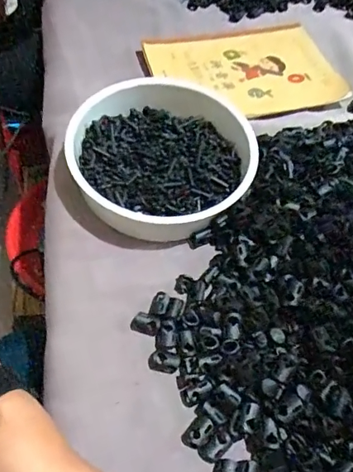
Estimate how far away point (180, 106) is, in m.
0.389
